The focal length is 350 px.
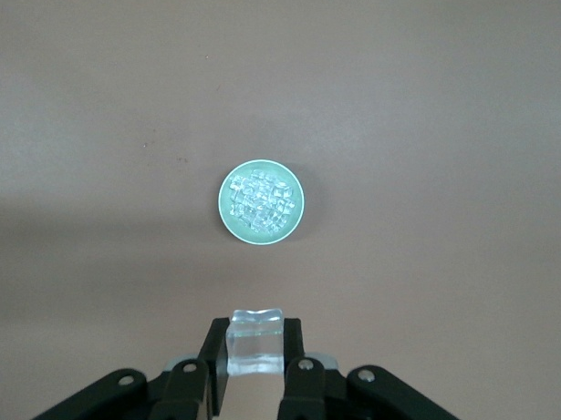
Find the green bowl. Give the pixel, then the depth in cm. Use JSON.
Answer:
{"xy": [260, 206], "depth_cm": 57.9}

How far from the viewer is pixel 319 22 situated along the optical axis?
569mm

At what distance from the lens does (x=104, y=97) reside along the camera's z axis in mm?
575

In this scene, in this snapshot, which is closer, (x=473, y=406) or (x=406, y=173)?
(x=406, y=173)

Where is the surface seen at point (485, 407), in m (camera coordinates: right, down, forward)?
(0.388, 0.374, 0.663)

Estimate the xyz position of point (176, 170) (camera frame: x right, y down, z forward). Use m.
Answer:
(-0.175, -0.066, 0.593)

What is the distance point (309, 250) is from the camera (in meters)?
0.614

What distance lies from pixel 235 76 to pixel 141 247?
1.080ft

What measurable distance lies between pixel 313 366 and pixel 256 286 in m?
0.514

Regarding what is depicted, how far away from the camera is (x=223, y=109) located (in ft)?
1.910

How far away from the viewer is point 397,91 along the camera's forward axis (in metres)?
0.586

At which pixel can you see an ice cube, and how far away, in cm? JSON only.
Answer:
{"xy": [256, 340], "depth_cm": 14.3}

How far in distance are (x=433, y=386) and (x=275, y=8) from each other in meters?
0.724

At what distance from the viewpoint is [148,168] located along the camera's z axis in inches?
23.27

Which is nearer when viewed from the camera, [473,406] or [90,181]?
[90,181]

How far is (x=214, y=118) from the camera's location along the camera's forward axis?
0.584m

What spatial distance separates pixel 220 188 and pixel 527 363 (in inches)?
25.65

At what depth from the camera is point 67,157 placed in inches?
23.03

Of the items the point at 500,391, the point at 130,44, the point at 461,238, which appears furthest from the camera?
the point at 500,391
